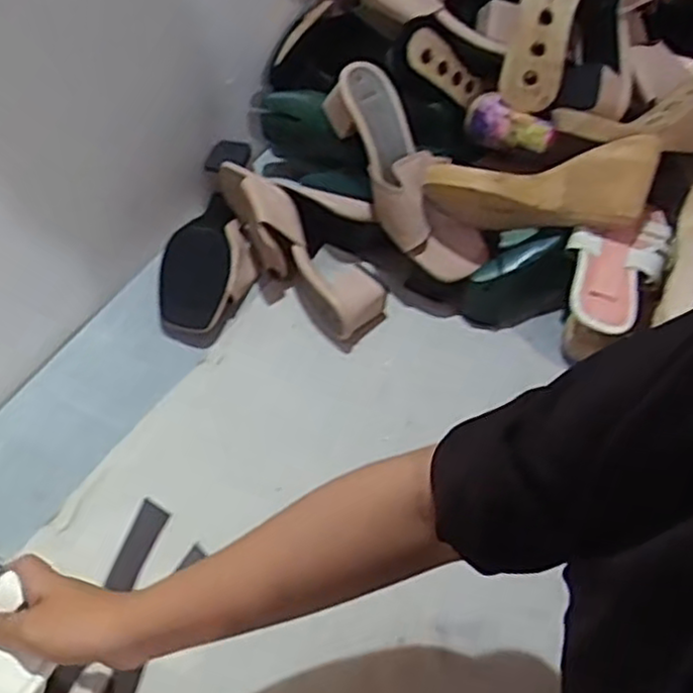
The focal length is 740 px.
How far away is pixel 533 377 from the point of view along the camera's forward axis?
738mm

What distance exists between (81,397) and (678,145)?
2.110 feet

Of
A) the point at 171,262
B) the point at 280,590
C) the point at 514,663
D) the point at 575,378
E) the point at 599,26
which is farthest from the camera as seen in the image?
the point at 171,262

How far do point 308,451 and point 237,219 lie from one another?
298mm

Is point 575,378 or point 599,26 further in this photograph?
point 599,26

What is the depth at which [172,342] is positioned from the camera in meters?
0.79

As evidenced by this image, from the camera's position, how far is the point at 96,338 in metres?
0.78

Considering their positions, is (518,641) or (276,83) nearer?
(518,641)

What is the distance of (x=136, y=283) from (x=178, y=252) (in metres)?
0.06

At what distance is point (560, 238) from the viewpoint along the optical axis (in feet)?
2.33

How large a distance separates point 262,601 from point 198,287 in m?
0.41

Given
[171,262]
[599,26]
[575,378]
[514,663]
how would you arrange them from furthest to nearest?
[171,262], [599,26], [514,663], [575,378]

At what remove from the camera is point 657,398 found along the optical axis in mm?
283

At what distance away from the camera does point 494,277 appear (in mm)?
734

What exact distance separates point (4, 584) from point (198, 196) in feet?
1.69

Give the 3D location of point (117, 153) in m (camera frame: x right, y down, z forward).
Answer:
(-0.232, -0.196, 0.748)

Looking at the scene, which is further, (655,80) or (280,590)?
(655,80)

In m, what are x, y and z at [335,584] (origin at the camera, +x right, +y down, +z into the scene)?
(-0.007, 0.147, 0.456)

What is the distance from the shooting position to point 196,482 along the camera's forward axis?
692mm

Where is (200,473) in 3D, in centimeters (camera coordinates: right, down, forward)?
(-13.8, 12.0, 69.7)

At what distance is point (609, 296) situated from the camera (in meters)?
0.64

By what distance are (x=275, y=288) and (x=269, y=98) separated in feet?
0.75

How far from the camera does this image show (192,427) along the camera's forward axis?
72.5cm
